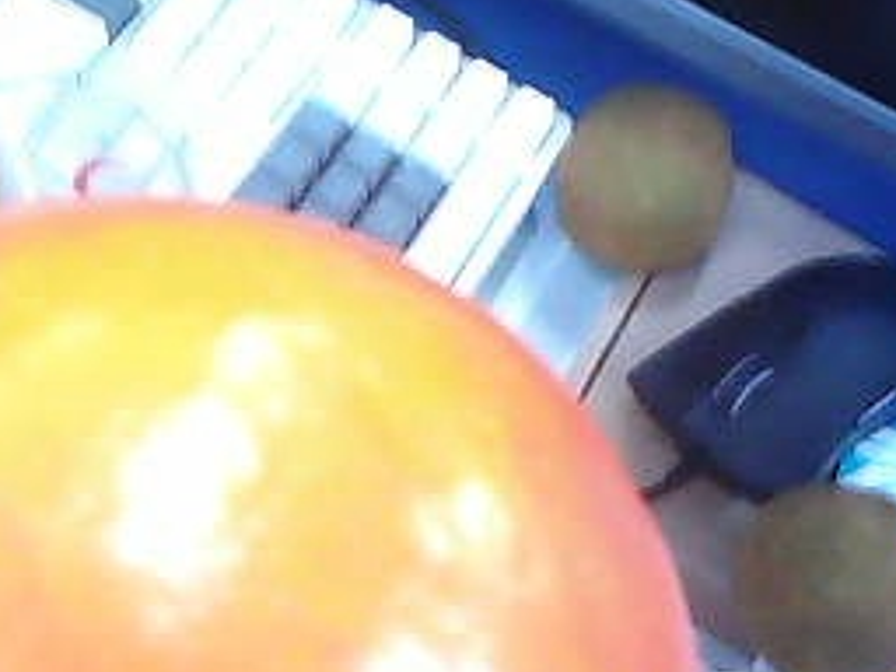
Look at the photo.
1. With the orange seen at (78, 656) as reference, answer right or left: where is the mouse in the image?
right
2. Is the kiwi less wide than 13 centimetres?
yes
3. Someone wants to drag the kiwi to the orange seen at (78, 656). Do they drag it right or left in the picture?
left
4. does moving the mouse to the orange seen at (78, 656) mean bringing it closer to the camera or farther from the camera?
closer
